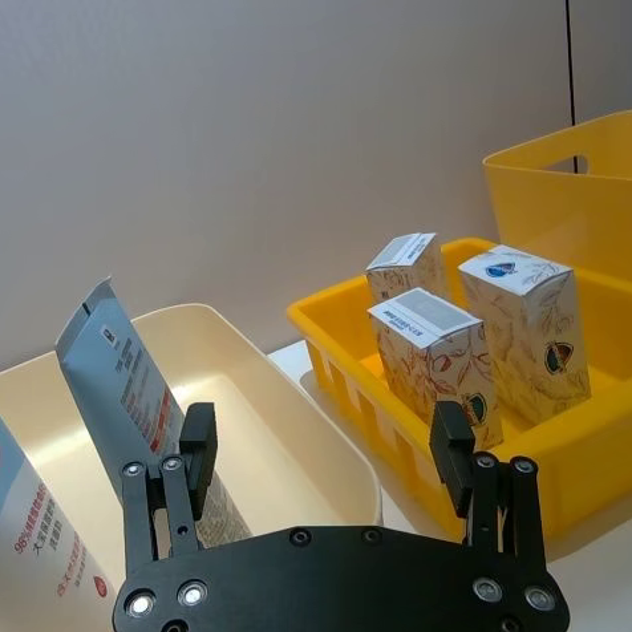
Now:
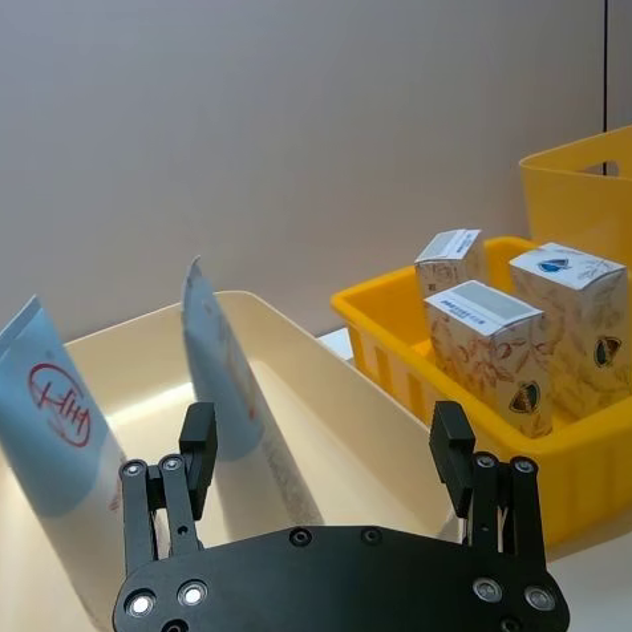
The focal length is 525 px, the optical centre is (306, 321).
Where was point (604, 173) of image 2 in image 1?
[575, 169]
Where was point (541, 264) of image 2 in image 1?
[488, 269]
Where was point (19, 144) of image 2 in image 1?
out of view
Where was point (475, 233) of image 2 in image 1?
[430, 236]
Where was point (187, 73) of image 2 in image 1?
[131, 85]
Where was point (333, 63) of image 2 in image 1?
[284, 68]
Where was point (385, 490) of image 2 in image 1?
[333, 510]
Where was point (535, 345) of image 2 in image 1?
[476, 356]
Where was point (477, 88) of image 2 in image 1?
[436, 87]
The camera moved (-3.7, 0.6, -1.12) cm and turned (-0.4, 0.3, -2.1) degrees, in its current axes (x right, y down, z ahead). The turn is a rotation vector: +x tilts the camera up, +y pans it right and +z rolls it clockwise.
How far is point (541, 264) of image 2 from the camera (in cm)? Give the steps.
In image 1: (488, 269)
Lens distortion: small
Without the rotation = (488, 269) rotated by (0.4, -0.3, 2.1) degrees = (487, 272)
Parallax in x = 487 - 541 = -54 px
Pixels from centre = 487 - 306 = 181 px
Depth = (focal length * move right - pixels from centre * move ahead) / parallax = (525 * (-3.7) - 181 * (-1.12)) / (-54) = (-1942.5 - (-202.72)) / (-54) = -1739.78 / (-54) = 32.2 cm
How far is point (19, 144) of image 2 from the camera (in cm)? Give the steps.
In image 1: out of view, so can't triangulate
Depth by eye: about 38.8 cm
